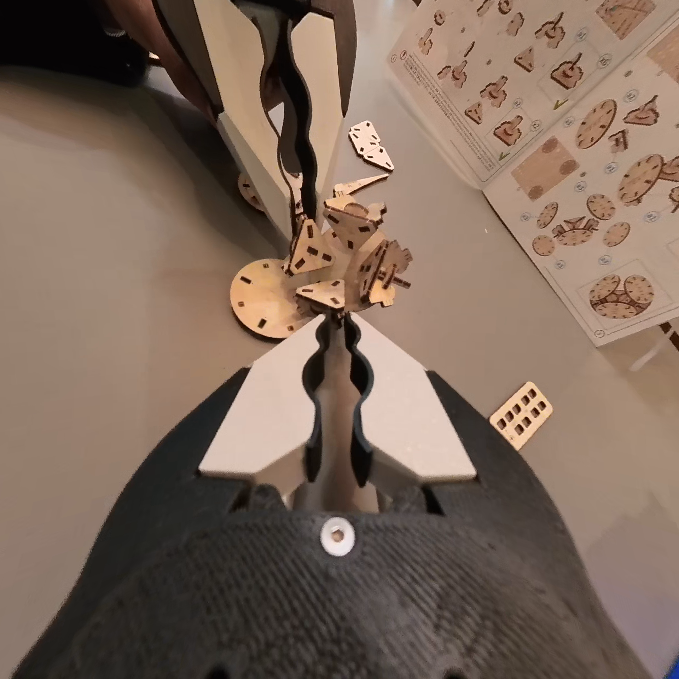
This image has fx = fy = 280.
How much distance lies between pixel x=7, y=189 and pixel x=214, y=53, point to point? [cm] 13.8 cm
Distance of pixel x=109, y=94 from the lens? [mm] 201 mm
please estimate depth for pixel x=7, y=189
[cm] 15.5 cm
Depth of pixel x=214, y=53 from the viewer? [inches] 4.8 in
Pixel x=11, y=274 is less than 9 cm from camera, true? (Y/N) N
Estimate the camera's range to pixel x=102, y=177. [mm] 175 mm
